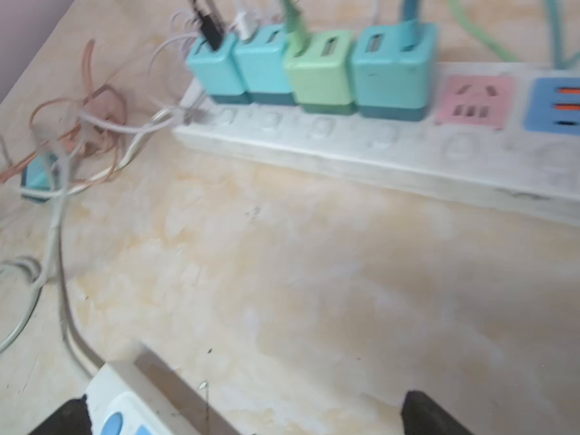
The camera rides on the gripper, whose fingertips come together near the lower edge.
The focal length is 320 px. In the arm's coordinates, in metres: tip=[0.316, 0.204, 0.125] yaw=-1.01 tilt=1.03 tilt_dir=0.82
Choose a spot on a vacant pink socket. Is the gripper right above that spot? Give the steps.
Vacant pink socket: pixel (477, 99)
Where the gripper would land: (319, 413)
Error right in the picture ≈ 0.117 m
Error up in the picture ≈ 0.149 m
Picture right, in the arm's axes = (cos(yaw), sin(yaw)) = (cos(-1.01), sin(-1.01)) = (0.532, -0.847)
Picture up, in the arm's axes = (-sin(yaw), cos(yaw)) = (0.847, 0.532)
Move = error right × picture right + error up × picture up = 0.117 × (0.532, -0.847) + 0.149 × (0.847, 0.532) = (0.188, -0.020) m
Goal = tip + move = (0.316, 0.204) + (0.188, -0.020) = (0.504, 0.184) m
Distance to move = √(0.188² + (-0.020)²) = 0.189 m
Lined up (within 0.02 m)? 0.189 ≥ 0.02, so no
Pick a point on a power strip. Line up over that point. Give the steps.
Power strip: pixel (573, 171)
Where the gripper would land: (319, 413)
Error right in the picture ≈ 0.141 m
Error up in the picture ≈ 0.095 m
Picture right, in the arm's axes = (cos(yaw), sin(yaw)) = (cos(-1.01), sin(-1.01)) = (0.532, -0.847)
Picture up, in the arm's axes = (-sin(yaw), cos(yaw)) = (0.847, 0.532)
Move = error right × picture right + error up × picture up = 0.141 × (0.532, -0.847) + 0.095 × (0.847, 0.532) = (0.155, -0.069) m
Goal = tip + move = (0.316, 0.204) + (0.155, -0.069) = (0.471, 0.135) m
Distance to move = √(0.155² + (-0.069)²) = 0.170 m
Lined up already (within 0.02 m)? 0.170 ≥ 0.02, so no
